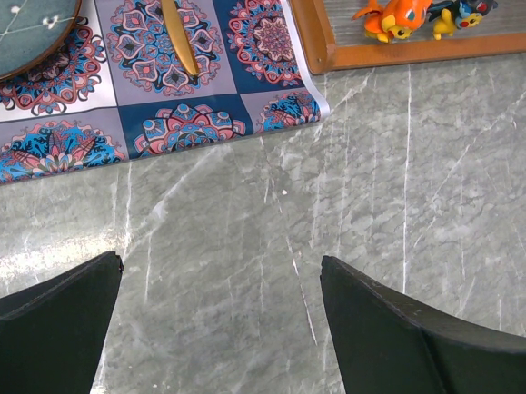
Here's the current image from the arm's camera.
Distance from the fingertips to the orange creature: 31.8 centimetres.
